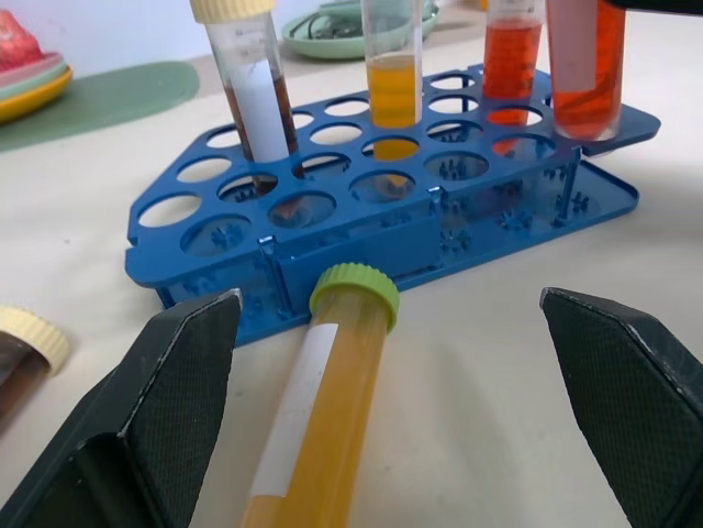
the spot at pixel (392, 259) observed depth (cm) = 18.6
the spot at pixel (498, 465) observed depth (cm) = 13.1
the spot at pixel (438, 24) observed depth (cm) = 53.5
the spot at pixel (475, 486) observed depth (cm) = 12.8
the spot at pixel (460, 453) observed depth (cm) = 13.6
the spot at pixel (337, 208) observed depth (cm) = 17.4
the spot at pixel (100, 327) depth (cm) = 20.0
straight-line distance the spot at pixel (438, 24) to the spot at pixel (498, 465) (cm) = 54.4
